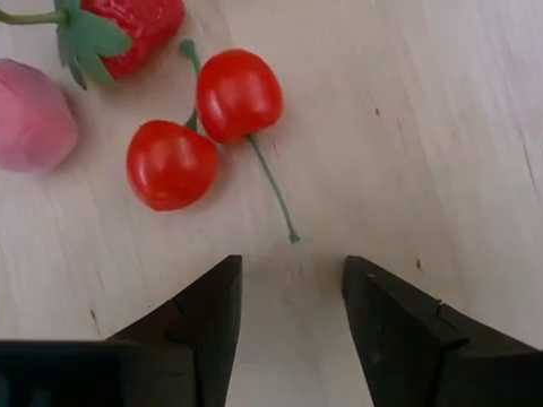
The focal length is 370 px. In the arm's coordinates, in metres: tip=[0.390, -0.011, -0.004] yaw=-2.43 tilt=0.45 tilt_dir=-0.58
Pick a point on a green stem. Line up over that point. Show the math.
Green stem: pixel (295, 237)
Where the gripper would land: (296, 271)
Offset right in the image ≈ 0.000 m
Offset up in the image ≈ 0.009 m
Image right, in the arm's axes = (cos(yaw), sin(yaw)) = (cos(-2.43), sin(-2.43)) = (-0.757, -0.653)
Image up, in the arm's axes = (-sin(yaw), cos(yaw)) = (0.653, -0.757)
Move = offset right × image right + offset up × image up = 0.000 × (-0.757, -0.653) + 0.009 × (0.653, -0.757) = (0.006, -0.007) m
Target = tip + move = (0.390, -0.011) + (0.006, -0.007) = (0.396, -0.018) m
Length of the move = √(0.006² + (-0.007)²) = 0.009 m
Lined up before moving (within 0.02 m)? 0.009 < 0.02, so yes
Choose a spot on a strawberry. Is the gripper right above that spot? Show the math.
Strawberry: pixel (112, 32)
Where the gripper would land: (296, 271)
Offset right in the image ≈ -0.045 m
Offset up in the image ≈ 0.063 m
Image right, in the arm's axes = (cos(yaw), sin(yaw)) = (cos(-2.43), sin(-2.43)) = (-0.757, -0.653)
Image up, in the arm's axes = (-sin(yaw), cos(yaw)) = (0.653, -0.757)
Move = offset right × image right + offset up × image up = -0.045 × (-0.757, -0.653) + 0.063 × (0.653, -0.757) = (0.075, -0.018) m
Target = tip + move = (0.390, -0.011) + (0.075, -0.018) = (0.465, -0.029) m
Length of the move = √(0.075² + (-0.018)²) = 0.077 m
Lined up (within 0.02 m)? 0.077 ≥ 0.02, so no
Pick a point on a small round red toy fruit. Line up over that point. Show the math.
Small round red toy fruit: pixel (240, 102)
Where the gripper would land: (296, 271)
Offset right in the image ≈ -0.012 m
Offset up in the image ≈ 0.044 m
Image right, in the arm's axes = (cos(yaw), sin(yaw)) = (cos(-2.43), sin(-2.43)) = (-0.757, -0.653)
Image up, in the arm's axes = (-sin(yaw), cos(yaw)) = (0.653, -0.757)
Move = offset right × image right + offset up × image up = -0.012 × (-0.757, -0.653) + 0.044 × (0.653, -0.757) = (0.038, -0.025) m
Target = tip + move = (0.390, -0.011) + (0.038, -0.025) = (0.428, -0.036) m
Length of the move = √(0.038² + (-0.025)²) = 0.045 m
Lined up before moving (within 0.02 m)? 0.045 ≥ 0.02, so no
